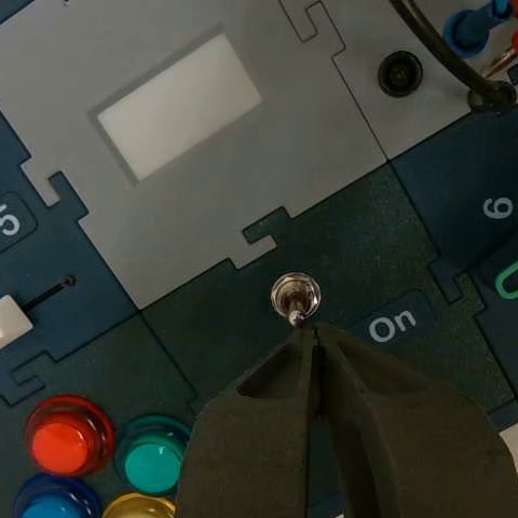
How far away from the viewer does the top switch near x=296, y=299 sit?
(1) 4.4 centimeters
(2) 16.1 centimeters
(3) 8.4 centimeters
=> 2
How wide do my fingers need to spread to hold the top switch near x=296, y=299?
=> 1.8 centimeters
